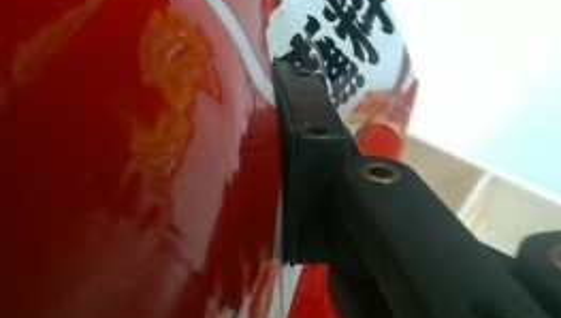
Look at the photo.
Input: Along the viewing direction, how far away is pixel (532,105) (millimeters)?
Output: Around 246mm.
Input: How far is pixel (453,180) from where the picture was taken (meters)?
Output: 0.232m or so.
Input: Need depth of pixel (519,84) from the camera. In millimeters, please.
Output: Roughly 253mm from the viewpoint.
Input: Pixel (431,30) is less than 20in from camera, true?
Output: Yes.
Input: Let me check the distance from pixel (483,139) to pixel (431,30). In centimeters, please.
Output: Approximately 7.8cm.
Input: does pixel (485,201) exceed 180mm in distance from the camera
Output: Yes.
